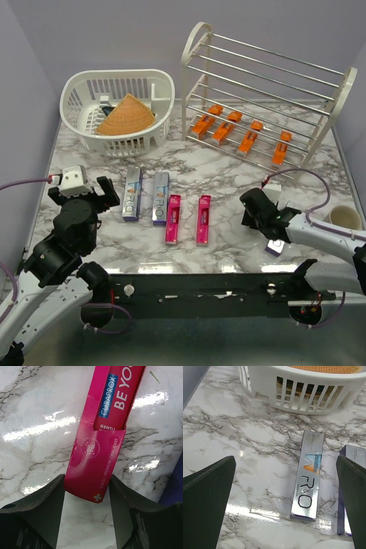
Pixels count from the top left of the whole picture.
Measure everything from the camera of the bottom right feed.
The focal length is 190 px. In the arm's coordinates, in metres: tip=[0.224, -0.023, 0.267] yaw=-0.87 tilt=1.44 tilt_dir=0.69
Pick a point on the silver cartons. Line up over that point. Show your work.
Silver cartons: at (309, 480)
Where the gripper would land: (271, 516)
Gap right in the picture ≈ 0.069 m
Gap up in the picture ≈ 0.062 m
Picture right, in the arm's axes = (cos(yaw), sin(yaw)) = (cos(-0.87), sin(-0.87)) = (0.645, -0.764)
Picture up, in the arm's axes = (-sin(yaw), cos(yaw)) = (0.764, 0.645)
Move = gap right * picture right + gap up * picture up = 0.069 * (0.645, -0.764) + 0.062 * (0.764, 0.645) = (0.092, -0.013) m
New position = tip + move = (0.224, -0.023) + (0.092, -0.013) = (0.316, -0.036) m
Length of the move = sqrt(0.092^2 + (-0.013)^2) = 0.093 m
Already lined up (within 0.02 m)? 0.093 >= 0.02, so no
